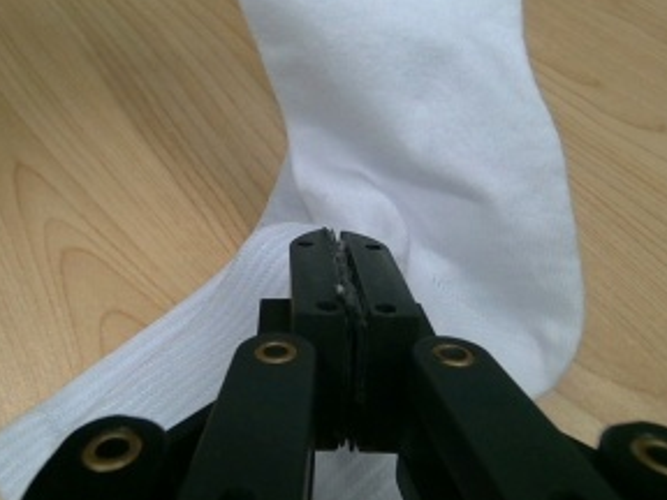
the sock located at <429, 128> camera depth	151 millimetres
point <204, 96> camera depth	209 millimetres
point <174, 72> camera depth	215 millimetres
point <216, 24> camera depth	234 millimetres
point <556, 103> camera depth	225 millimetres
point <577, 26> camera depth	254 millimetres
